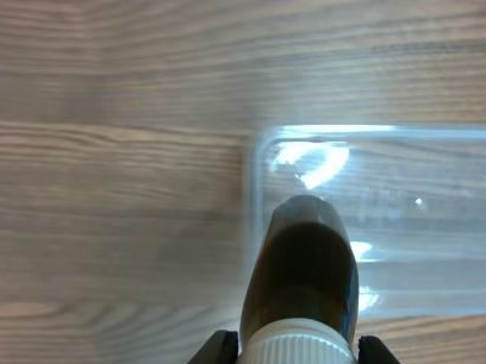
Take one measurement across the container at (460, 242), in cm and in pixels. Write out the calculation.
Physical size ≈ 18.4 cm
Endpoints: (460, 127), (460, 313)
Size in the image = 313 - 127 = 186 px
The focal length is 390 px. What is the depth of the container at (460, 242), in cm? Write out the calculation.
Depth = focal length · physical size / size in the image = 390 · 18.4 / 186 = 38.6 cm
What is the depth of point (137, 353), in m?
0.365
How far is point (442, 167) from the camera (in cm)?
36.1
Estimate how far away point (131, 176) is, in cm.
33.6
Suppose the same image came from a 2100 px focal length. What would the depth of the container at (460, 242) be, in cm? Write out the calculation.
Depth = focal length · physical size / size in the image = 2100 · 18.4 / 186 = 207.7 cm
